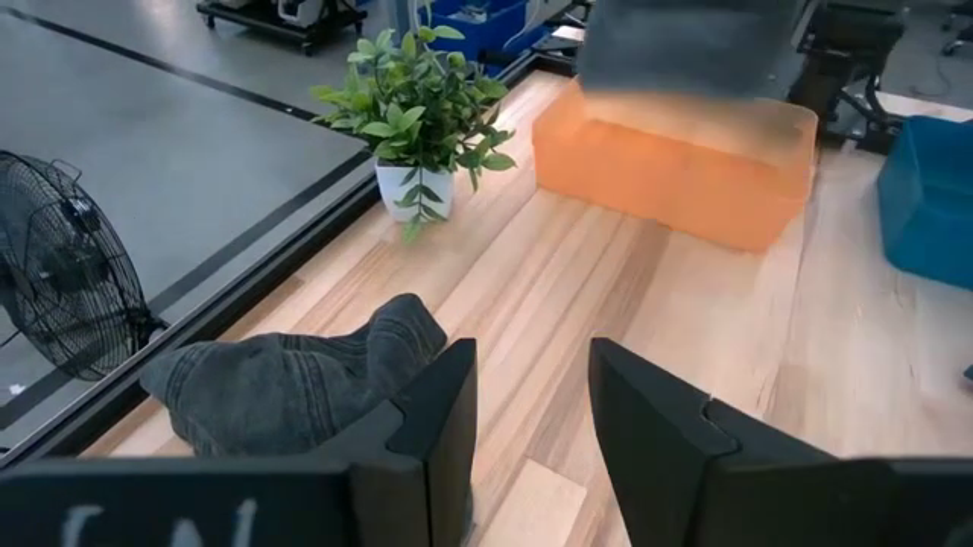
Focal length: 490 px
**Are my fingertips within 300 mm of the orange tray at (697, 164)?**
No.

**Are my fingertips within 540 mm of the grey hat at (262, 395)?**
Yes.

